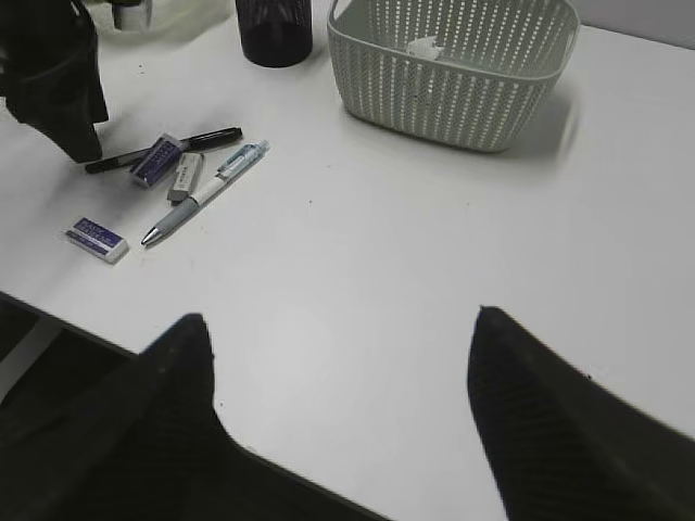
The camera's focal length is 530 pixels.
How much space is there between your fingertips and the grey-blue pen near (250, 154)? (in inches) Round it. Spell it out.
Fifteen inches

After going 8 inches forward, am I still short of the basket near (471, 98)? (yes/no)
Yes

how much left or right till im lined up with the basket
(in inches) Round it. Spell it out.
Four inches right

